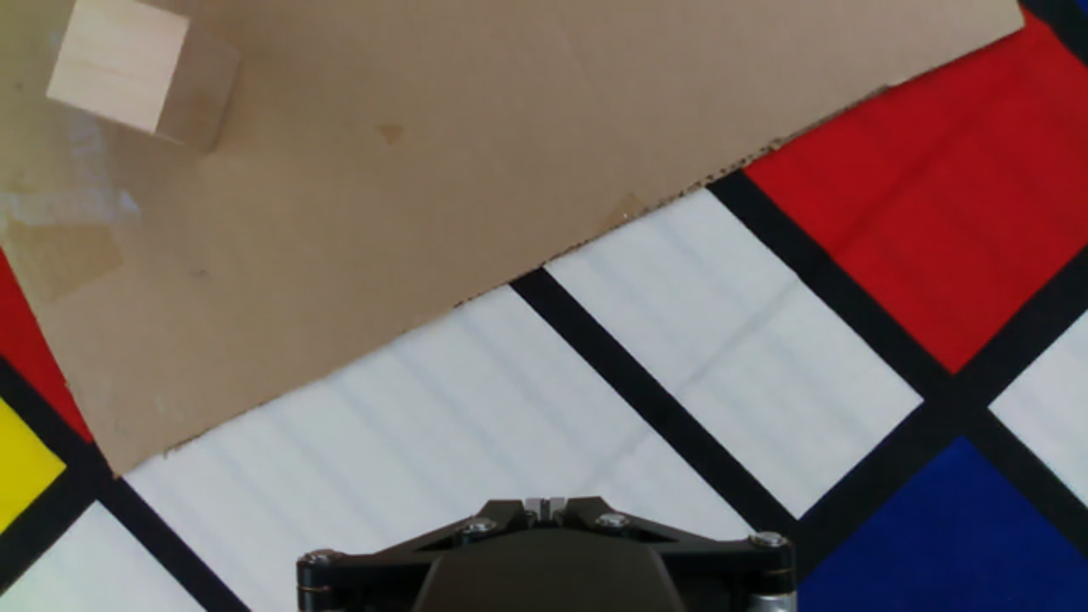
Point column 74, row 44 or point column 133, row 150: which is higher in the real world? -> point column 74, row 44
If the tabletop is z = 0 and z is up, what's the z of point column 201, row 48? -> approx. 45 millimetres
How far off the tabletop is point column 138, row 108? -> approx. 63 millimetres
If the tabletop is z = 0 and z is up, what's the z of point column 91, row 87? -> approx. 62 millimetres
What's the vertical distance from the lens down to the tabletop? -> approx. 439 millimetres
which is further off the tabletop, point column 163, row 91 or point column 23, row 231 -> point column 163, row 91
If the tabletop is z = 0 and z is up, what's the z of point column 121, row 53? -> approx. 63 millimetres
